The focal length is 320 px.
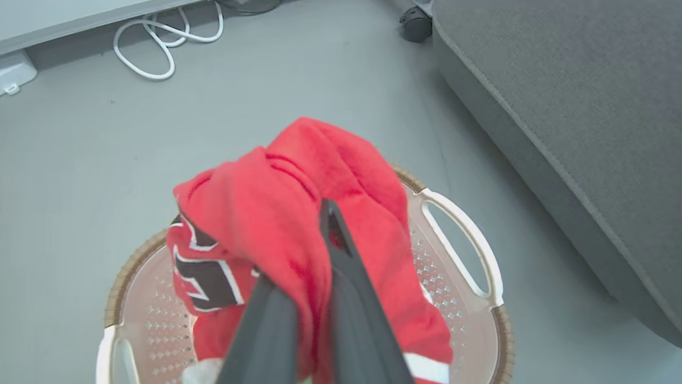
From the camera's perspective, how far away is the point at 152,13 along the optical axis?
1.793 ft

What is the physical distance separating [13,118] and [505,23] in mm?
714

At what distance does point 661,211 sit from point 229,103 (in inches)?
21.58

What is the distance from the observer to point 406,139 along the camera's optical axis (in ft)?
1.70

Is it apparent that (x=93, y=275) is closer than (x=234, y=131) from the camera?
Yes

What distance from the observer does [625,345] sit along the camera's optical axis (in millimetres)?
415

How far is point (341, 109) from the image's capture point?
0.53 m

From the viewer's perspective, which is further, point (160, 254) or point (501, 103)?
point (501, 103)

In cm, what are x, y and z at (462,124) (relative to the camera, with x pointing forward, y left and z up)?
(54.7, -20.7, 11.6)

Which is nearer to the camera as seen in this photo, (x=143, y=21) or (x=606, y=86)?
(x=606, y=86)

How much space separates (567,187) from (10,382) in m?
0.68

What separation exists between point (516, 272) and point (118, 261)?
52.7 centimetres

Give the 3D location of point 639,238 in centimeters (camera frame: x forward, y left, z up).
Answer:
(31.7, -29.6, -4.6)

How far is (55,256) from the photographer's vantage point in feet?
1.22

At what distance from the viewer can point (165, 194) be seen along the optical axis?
1.402ft

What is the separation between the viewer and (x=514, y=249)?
1.500 feet

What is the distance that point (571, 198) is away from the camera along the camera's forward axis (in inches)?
14.79

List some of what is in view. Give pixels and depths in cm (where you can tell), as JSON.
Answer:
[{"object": "clothing", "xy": [270, 223]}, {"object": "seat", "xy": [585, 94], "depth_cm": 31.7}, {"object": "basket", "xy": [505, 346], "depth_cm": 25.0}, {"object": "floor", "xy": [69, 158], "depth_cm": 42.8}]
